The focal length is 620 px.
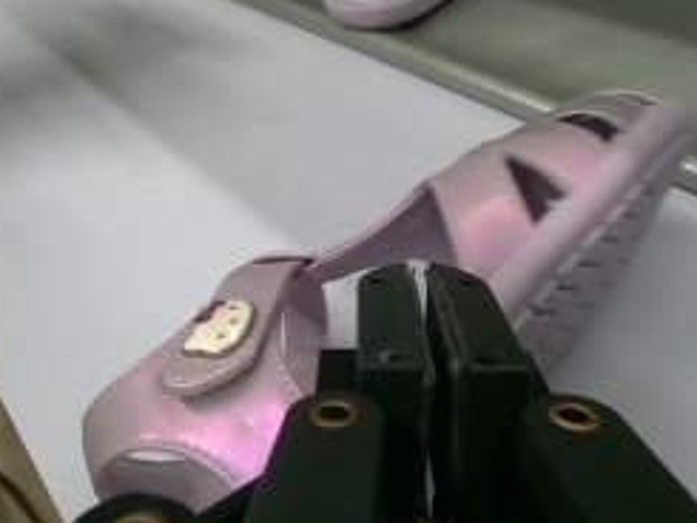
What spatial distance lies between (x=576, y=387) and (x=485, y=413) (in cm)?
11.0

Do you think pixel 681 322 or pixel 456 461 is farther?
pixel 681 322

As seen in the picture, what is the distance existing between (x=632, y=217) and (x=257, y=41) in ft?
0.845

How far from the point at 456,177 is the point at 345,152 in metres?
0.125

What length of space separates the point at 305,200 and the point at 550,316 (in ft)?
0.446

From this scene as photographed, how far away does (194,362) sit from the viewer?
0.416ft

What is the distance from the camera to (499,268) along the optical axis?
122 mm

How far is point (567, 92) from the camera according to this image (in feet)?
0.809

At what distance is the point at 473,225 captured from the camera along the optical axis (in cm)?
12.9

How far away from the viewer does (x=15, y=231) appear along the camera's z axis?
282mm

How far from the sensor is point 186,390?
122mm

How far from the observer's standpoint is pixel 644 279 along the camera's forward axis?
0.615 ft

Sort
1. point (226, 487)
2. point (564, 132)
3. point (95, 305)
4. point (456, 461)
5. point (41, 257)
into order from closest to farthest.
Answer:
point (456, 461)
point (226, 487)
point (564, 132)
point (95, 305)
point (41, 257)

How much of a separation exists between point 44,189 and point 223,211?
10.6cm

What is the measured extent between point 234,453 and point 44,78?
13.15 inches

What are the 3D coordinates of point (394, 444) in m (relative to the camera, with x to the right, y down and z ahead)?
(0.006, 0.023, 0.076)

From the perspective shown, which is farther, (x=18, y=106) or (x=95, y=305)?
(x=18, y=106)

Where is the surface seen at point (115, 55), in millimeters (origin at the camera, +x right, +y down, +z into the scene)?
(-139, -123, 369)

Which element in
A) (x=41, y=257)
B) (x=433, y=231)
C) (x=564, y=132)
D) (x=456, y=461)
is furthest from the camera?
(x=41, y=257)

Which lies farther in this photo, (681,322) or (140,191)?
(140,191)

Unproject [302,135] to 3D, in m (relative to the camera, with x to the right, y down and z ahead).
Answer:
(-0.020, -0.056, 0.274)

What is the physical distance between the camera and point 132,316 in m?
0.230

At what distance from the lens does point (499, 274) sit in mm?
121
